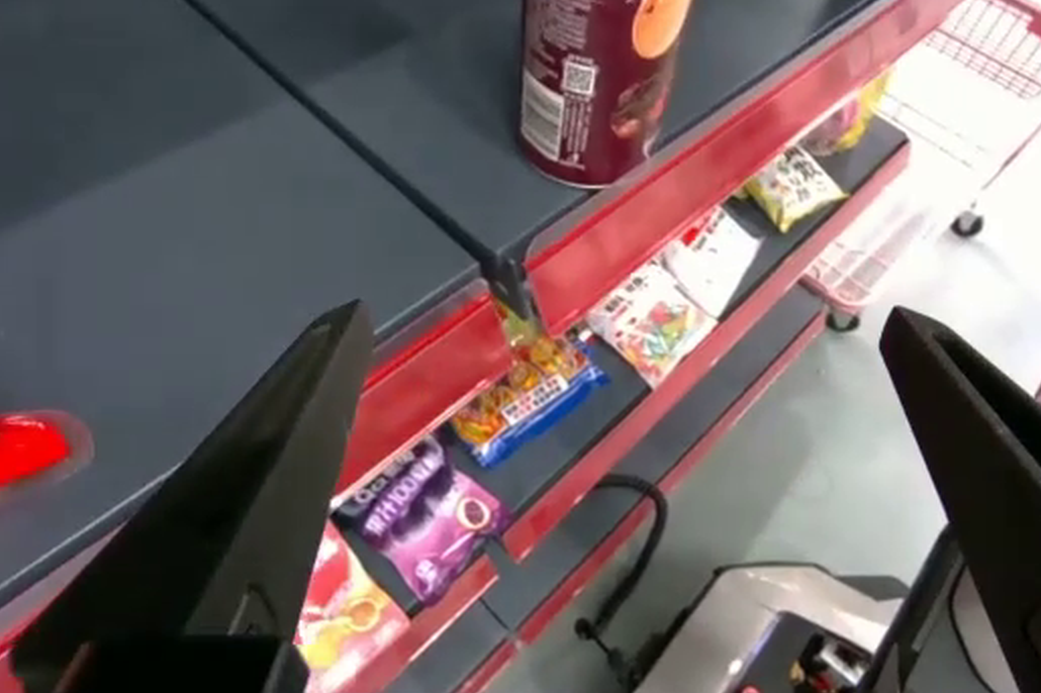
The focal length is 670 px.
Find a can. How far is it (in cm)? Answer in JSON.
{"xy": [603, 25], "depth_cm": 24.1}
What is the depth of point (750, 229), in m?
0.878
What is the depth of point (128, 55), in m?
0.321
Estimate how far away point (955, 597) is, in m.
0.358
